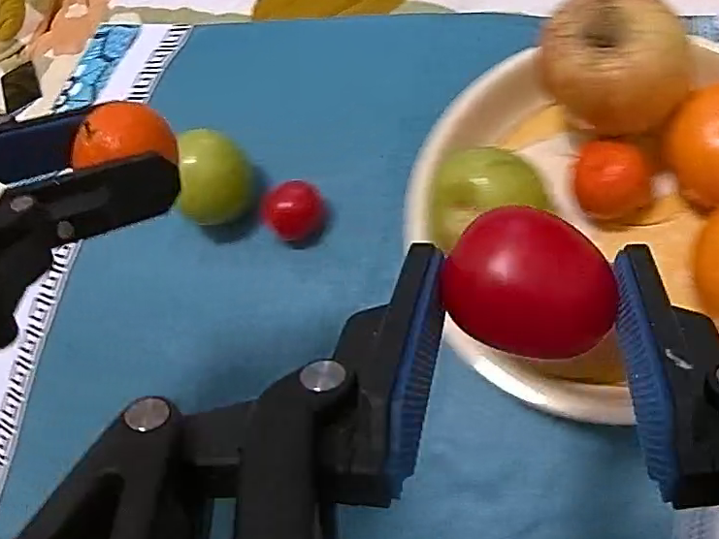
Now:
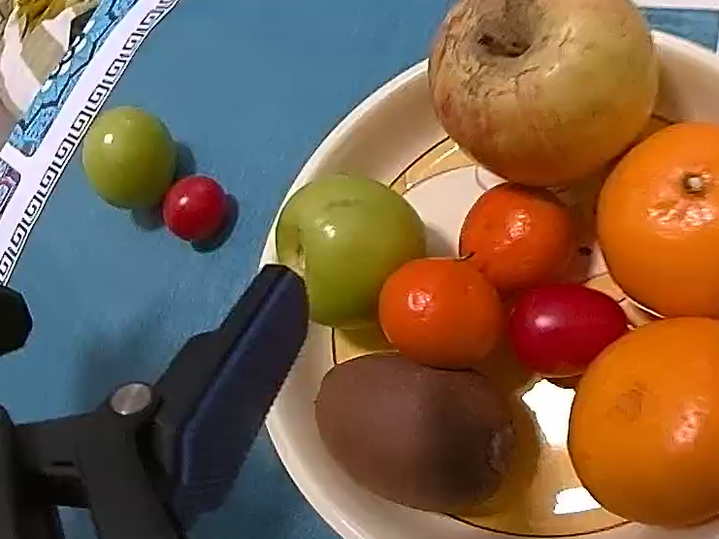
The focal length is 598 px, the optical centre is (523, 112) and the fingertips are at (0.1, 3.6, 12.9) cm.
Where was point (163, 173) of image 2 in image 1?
[246, 188]
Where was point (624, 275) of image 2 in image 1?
[698, 181]
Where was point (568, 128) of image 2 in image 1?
[658, 88]
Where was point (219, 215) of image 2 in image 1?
[319, 212]
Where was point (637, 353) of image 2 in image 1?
out of view
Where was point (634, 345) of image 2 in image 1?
out of view
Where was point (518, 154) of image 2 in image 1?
[625, 109]
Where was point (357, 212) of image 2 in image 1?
[510, 168]
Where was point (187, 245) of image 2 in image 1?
[283, 247]
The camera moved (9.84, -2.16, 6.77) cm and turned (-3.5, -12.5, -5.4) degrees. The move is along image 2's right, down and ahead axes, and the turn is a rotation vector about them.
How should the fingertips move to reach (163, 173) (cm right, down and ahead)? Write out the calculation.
In image 1: (246, 188)
Lens distortion: too large to triangulate
Depth ≈ 26.5 cm
Right of the camera ≈ -18.4 cm
Down from the camera ≈ 3.1 cm
From the fingertips = (right, down, depth) - fingertips = (-18.4, 3.1, 26.5) - (0.1, 3.6, 12.9) = (-18.5, -0.5, 13.6) cm
Would the fingertips close on that exact spot? no
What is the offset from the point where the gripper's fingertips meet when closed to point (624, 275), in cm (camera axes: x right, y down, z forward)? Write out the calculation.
In image 1: (698, 181)
Lens distortion: small
Without the rotation = (698, 181) rotated by (3.5, 12.5, 5.4) degrees = (844, 173)
Disparity in x = 844 - 624 = 220 px
Pixels from centre = 844 - 523 = 321 px
Depth = (focal length * move right - pixels from centre * move ahead) / disparity = (598 * 9.84 - 321 * 6.77) / 220 = (5884.32 - 2173.17) / 220 = 3711.15 / 220 = 16.9 cm
Right of the camera ≈ 3.0 cm
Down from the camera ≈ 4.8 cm
From the fingertips = (right, down, depth) - fingertips = (3.0, 4.8, 16.9) - (0.1, 3.6, 12.9) = (2.9, 1.2, 4.0) cm
Would the fingertips close on that exact spot? no
